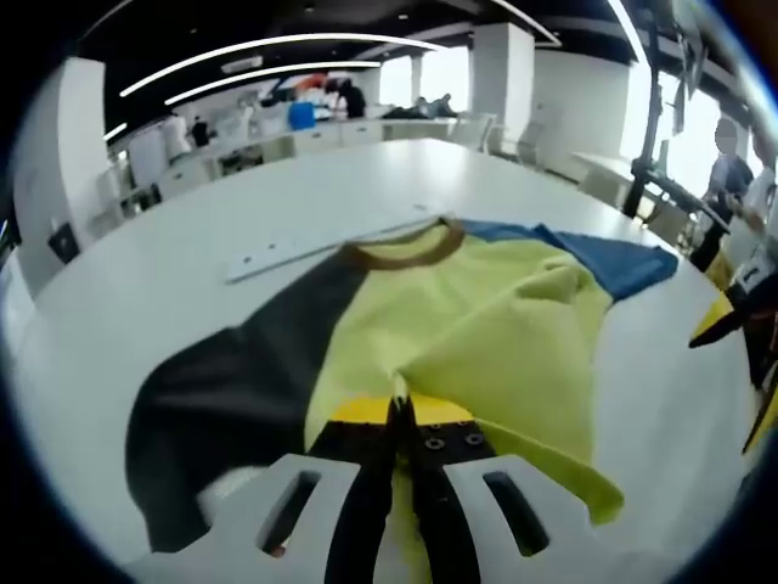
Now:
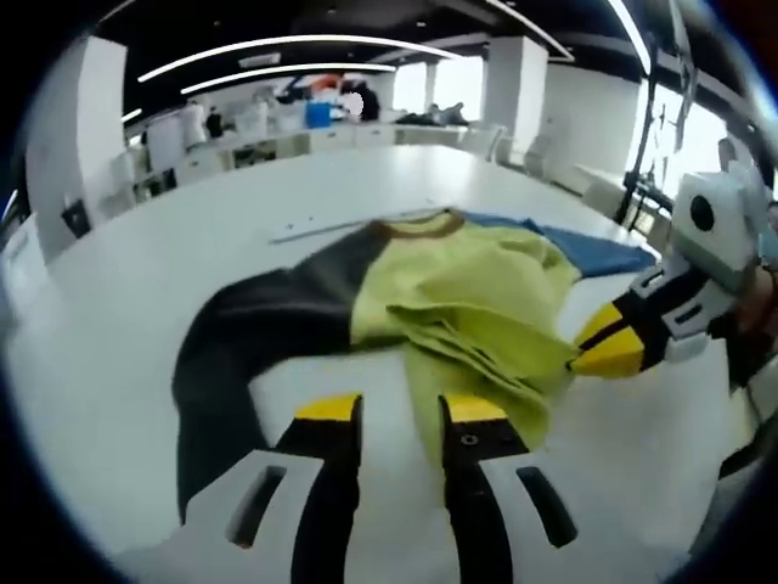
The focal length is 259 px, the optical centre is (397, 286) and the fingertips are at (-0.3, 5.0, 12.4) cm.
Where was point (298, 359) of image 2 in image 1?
[248, 468]
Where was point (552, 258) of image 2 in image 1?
[580, 281]
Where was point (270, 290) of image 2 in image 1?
[215, 362]
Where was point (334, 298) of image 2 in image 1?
[289, 378]
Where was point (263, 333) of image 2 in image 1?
[204, 433]
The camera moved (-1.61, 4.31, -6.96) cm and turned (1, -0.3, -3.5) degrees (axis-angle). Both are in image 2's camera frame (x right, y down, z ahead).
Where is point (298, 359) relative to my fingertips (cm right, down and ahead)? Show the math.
In image 1: (248, 468)
Lens distortion: too large to triangulate
Estimated depth ≈ 16.8 cm
Right of the camera ≈ -7.0 cm
Down from the camera ≈ 5.1 cm
Offset = (right, down, depth) - fingertips = (-7.0, 5.1, 16.8) - (-0.3, 5.0, 12.4) = (-6.7, 0.1, 4.4) cm
Is that point where the fingertips would close? no
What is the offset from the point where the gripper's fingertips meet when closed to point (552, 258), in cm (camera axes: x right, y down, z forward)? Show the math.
In image 1: (580, 281)
Lens distortion: too large to triangulate
Estimated depth ≈ 27.6 cm
Right of the camera ≈ 19.0 cm
Down from the camera ≈ -3.4 cm
Offset = (right, down, depth) - fingertips = (19.0, -3.4, 27.6) - (-0.3, 5.0, 12.4) = (19.3, -8.4, 15.2) cm
Is that point where the fingertips would close? no
